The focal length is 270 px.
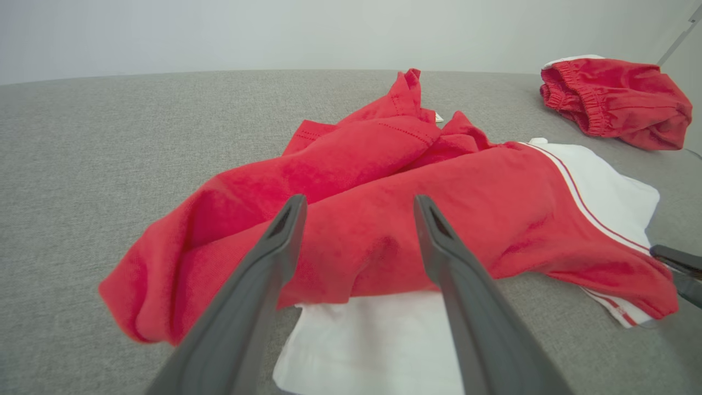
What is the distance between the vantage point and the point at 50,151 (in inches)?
7.19

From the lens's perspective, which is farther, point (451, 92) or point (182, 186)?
point (451, 92)

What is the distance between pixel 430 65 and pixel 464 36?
0.275 ft

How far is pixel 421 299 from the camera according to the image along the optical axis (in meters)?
0.149

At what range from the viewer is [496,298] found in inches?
2.56

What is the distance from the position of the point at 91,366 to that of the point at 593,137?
0.462 meters

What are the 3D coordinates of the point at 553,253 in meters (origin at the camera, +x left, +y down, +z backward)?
(-0.123, 0.040, -0.160)

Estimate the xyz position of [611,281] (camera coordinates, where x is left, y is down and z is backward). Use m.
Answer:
(-0.166, 0.059, -0.163)

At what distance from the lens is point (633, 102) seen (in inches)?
10.89

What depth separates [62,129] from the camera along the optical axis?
0.201m

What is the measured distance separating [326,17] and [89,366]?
19.88 inches

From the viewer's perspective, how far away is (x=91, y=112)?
0.221 metres

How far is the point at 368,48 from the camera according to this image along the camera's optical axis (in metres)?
0.500

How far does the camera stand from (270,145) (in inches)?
8.52

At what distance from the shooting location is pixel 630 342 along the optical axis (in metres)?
0.156

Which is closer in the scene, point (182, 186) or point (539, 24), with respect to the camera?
point (182, 186)

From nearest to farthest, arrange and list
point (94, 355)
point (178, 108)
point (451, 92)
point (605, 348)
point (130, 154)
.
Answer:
point (94, 355) < point (605, 348) < point (130, 154) < point (178, 108) < point (451, 92)

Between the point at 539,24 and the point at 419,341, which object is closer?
the point at 419,341

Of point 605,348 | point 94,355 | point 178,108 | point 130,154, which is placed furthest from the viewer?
point 178,108

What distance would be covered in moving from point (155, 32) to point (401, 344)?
0.504 m

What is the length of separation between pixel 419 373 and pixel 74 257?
187mm

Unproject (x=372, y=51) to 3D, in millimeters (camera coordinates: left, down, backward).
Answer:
(-41, -259, -506)

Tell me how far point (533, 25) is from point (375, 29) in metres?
0.355
